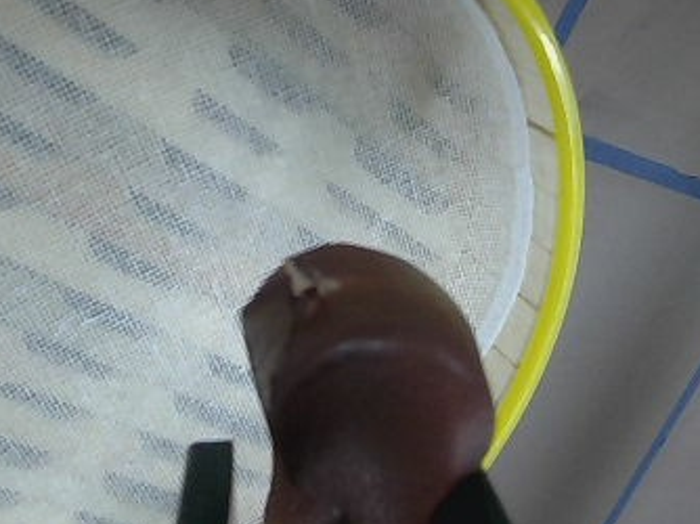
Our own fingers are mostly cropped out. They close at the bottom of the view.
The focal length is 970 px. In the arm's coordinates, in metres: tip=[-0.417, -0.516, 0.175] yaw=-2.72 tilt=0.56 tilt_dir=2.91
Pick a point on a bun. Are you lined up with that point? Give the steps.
Bun: pixel (365, 413)
Going straight down, the gripper lands at: (330, 503)
Gap right in the picture ≈ 0.002 m
Gap up in the picture ≈ 0.023 m
Picture right, in the arm's axes = (cos(yaw), sin(yaw)) = (cos(-2.72), sin(-2.72)) = (-0.912, -0.409)
Picture up, in the arm's axes = (-sin(yaw), cos(yaw)) = (0.409, -0.912)
Move = gap right × picture right + gap up × picture up = 0.002 × (-0.912, -0.409) + 0.023 × (0.409, -0.912) = (0.008, -0.022) m
New position = tip + move = (-0.417, -0.516) + (0.008, -0.022) = (-0.409, -0.538) m
Distance to move = √(0.008² + (-0.022)²) = 0.023 m
Lined up (within 0.02 m)? 0.023 ≥ 0.02, so no
